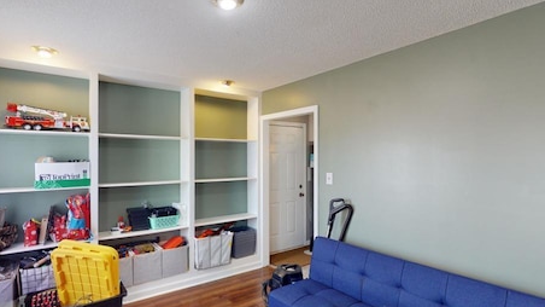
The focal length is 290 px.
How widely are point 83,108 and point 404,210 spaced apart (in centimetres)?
321

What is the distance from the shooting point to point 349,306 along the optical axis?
87.0 inches

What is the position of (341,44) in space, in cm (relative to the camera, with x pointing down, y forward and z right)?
(-88, 244, 54)

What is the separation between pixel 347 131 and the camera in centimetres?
298

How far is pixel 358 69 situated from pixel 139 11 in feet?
6.57

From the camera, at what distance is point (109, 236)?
2.75m

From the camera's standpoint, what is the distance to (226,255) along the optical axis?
3502mm

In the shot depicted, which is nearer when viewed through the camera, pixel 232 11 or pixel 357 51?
pixel 232 11

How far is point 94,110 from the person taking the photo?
2648mm

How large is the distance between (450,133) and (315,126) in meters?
1.28

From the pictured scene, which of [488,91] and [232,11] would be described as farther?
[488,91]

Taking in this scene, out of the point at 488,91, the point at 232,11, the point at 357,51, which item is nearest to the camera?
the point at 232,11

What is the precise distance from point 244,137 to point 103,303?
8.63ft

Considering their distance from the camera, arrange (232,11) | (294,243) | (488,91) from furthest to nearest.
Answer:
(294,243) → (488,91) → (232,11)

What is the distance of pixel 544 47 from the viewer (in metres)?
1.95

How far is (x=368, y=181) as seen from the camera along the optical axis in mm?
2800

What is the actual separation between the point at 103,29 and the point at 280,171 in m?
3.12

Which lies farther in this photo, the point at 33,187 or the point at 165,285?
the point at 165,285

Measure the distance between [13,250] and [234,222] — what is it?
2468 millimetres

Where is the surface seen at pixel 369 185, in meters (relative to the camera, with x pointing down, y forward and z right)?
(0.30, 2.79, 0.87)

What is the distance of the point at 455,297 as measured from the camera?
1954mm

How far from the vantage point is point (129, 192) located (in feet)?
10.3

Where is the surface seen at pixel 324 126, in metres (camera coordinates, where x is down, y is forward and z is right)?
(-0.29, 3.19, 0.53)
